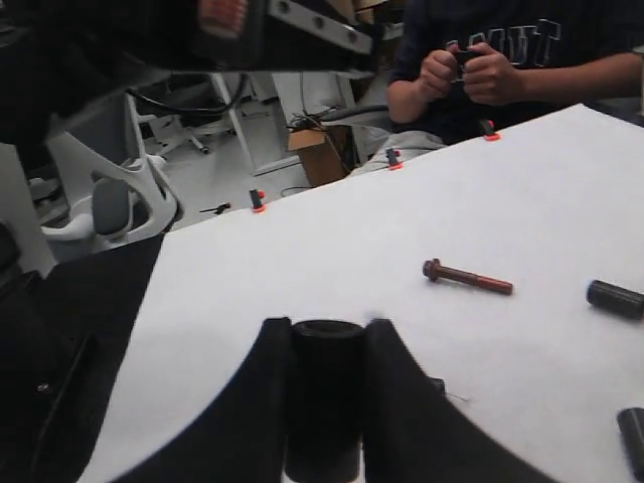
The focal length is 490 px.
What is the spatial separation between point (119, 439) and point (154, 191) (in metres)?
1.174

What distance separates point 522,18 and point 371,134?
1.047 meters

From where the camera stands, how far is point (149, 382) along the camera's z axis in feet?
1.292

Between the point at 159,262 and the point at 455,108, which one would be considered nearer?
the point at 159,262

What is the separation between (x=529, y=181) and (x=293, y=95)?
1.636 m

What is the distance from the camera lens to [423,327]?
37.0 cm

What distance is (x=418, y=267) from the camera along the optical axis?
0.439m

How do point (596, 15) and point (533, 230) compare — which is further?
point (596, 15)

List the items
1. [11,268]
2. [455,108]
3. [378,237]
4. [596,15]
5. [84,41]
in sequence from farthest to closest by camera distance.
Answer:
[455,108] > [596,15] > [378,237] > [11,268] > [84,41]

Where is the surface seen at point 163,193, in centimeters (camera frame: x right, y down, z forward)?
(-51.4, -8.0, 154.5)

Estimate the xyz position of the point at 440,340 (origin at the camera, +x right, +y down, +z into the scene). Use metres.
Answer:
(0.081, 0.087, 0.354)

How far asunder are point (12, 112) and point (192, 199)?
2.342 m

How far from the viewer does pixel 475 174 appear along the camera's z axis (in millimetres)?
573

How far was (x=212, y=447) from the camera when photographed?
2.56 inches

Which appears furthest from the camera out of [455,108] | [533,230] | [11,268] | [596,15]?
[455,108]

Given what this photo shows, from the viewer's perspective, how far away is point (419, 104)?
0.947 meters

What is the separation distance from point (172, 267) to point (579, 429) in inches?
17.00

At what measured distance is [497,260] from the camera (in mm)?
418

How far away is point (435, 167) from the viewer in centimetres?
61.8

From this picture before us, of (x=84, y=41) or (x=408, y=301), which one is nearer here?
(x=84, y=41)

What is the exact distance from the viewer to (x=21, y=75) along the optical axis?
0.229 meters

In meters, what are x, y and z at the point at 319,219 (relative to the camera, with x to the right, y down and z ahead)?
(-0.010, 0.001, 0.572)

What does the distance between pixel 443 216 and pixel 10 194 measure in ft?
1.943
